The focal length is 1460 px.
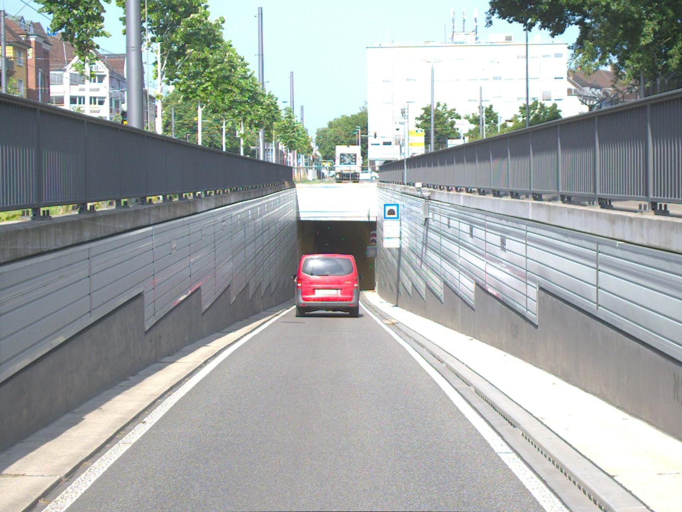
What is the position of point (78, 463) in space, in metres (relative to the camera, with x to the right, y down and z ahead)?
(-1.78, 1.40, 9.91)

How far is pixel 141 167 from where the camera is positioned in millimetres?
18450

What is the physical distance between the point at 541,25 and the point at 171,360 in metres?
37.1

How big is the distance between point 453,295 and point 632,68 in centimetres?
1107

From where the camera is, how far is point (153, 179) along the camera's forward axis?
19.6 meters

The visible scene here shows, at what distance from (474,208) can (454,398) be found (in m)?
14.2

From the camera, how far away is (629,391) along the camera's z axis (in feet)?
42.8

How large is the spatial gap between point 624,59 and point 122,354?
28.1 m

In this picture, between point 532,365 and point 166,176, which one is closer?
point 532,365

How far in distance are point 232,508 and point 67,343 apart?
427 cm

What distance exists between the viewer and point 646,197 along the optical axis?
1330 centimetres

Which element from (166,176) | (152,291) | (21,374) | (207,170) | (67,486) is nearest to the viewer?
(67,486)

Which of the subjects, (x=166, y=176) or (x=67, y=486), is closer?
(x=67, y=486)

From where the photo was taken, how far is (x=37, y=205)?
12.2 meters

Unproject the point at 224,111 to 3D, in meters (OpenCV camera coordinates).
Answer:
(-4.27, -5.26, 53.55)

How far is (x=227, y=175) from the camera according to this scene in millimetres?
32001

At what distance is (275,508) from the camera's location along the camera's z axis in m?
8.48

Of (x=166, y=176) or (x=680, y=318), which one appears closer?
(x=680, y=318)

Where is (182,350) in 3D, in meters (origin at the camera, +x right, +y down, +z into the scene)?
(-2.25, 1.33, 20.70)

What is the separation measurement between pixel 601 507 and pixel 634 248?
4.71 m

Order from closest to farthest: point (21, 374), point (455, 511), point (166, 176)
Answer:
1. point (455, 511)
2. point (21, 374)
3. point (166, 176)

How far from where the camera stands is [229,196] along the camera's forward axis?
32.1 meters

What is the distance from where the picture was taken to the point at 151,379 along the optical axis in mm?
16532
